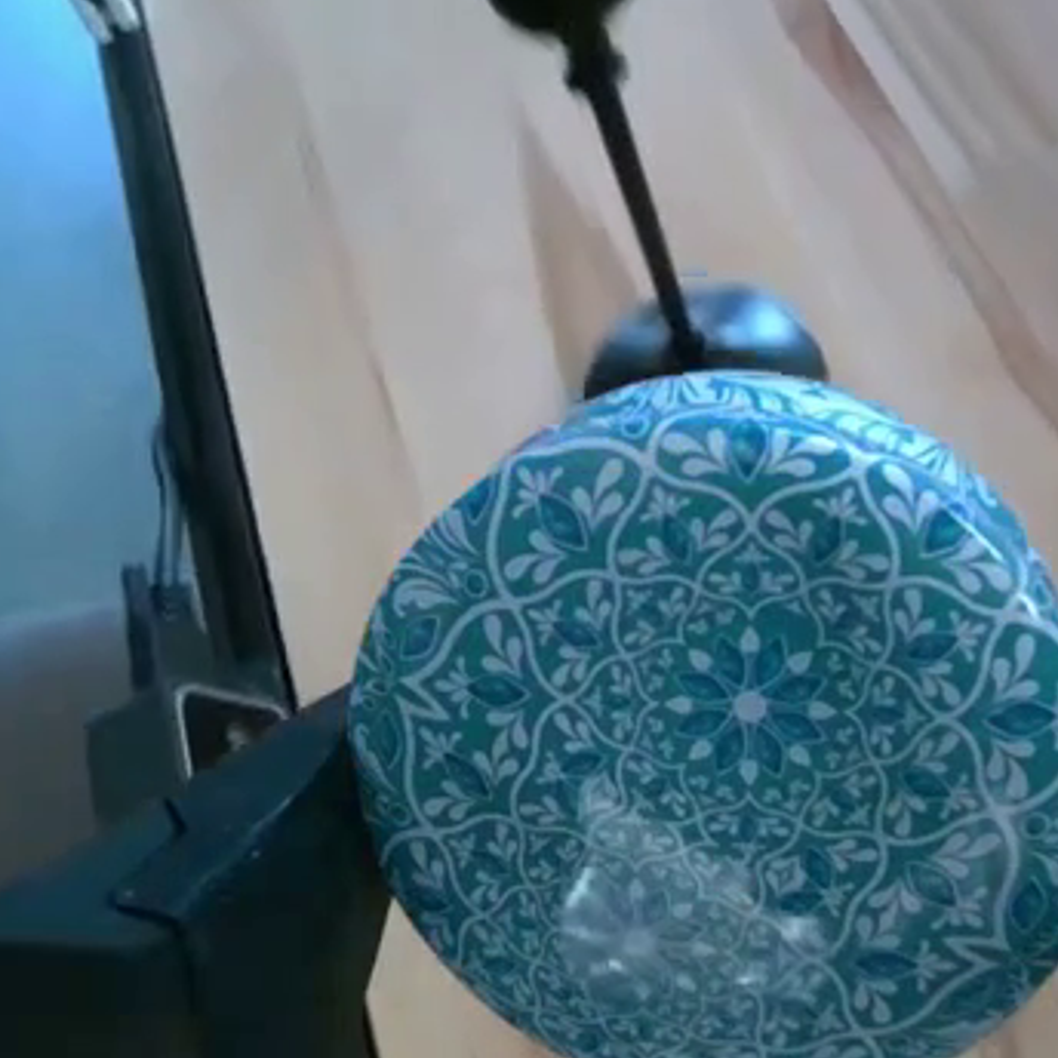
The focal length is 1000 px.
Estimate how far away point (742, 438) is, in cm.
7.2
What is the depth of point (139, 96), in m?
0.38
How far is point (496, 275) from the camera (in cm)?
31.4
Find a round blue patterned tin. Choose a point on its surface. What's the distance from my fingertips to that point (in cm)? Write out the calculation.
Where the fingertips would meet: at (723, 703), depth ~ 10.9 cm
Round blue patterned tin: at (727, 724), depth ~ 7.6 cm
Ahead = object depth - fingertip depth = 7.6 - 10.9 = -3.3 cm
Right of the fingertips ~ -0.3 cm
Down from the fingertips ~ -0.4 cm
Straight-line distance = sqrt(ahead**2 + right**2 + down**2) = sqrt((-3.3)**2 + (-0.3)**2 + (-0.4)**2) = 3.3 cm
